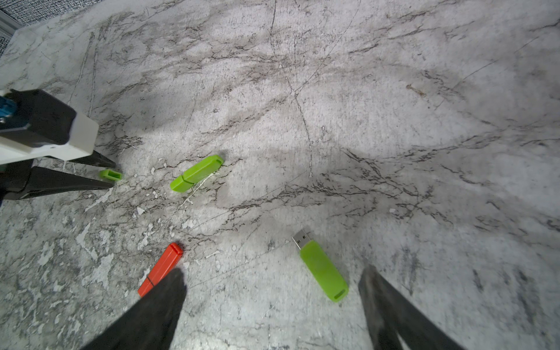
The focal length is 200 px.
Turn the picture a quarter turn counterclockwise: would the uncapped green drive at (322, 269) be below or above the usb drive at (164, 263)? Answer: above
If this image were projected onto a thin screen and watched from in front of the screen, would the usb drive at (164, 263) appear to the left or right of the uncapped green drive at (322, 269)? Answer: left
